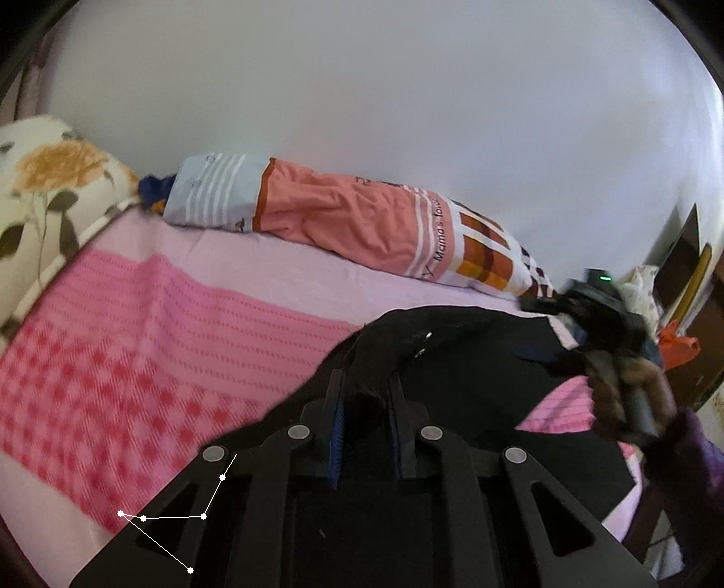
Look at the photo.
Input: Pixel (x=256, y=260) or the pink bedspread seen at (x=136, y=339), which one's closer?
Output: pink bedspread seen at (x=136, y=339)
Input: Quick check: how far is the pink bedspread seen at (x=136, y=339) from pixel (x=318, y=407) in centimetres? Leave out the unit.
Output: 21.6
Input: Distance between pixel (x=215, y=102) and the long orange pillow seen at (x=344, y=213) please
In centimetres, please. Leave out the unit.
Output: 33.9
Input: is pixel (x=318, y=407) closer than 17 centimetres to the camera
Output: Yes
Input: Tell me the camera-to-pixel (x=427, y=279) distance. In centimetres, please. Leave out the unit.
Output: 50.4
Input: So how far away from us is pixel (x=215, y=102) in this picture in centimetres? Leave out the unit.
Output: 35.4
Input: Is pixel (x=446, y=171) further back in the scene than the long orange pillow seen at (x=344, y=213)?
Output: Yes
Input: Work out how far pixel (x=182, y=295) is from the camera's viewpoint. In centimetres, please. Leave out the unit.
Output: 25.6
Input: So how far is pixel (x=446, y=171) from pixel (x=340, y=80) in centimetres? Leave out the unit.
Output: 28.9
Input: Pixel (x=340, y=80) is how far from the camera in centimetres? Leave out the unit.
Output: 37.4
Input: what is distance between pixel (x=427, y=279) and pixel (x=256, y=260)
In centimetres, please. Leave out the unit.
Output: 30.3
